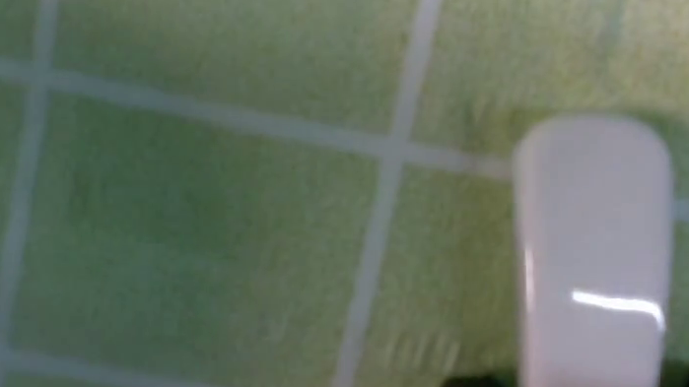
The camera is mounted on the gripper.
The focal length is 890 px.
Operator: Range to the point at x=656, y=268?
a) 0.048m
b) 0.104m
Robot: b
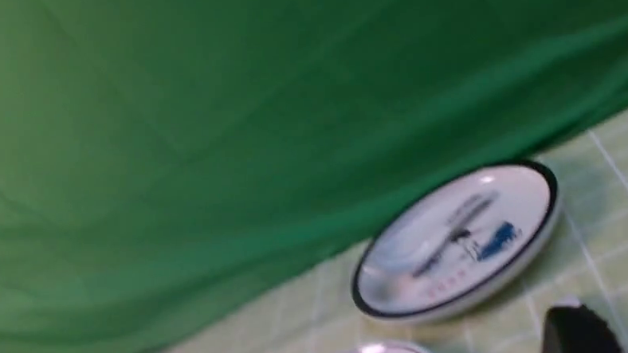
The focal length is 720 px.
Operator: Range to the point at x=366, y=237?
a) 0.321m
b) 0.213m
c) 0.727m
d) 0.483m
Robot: c
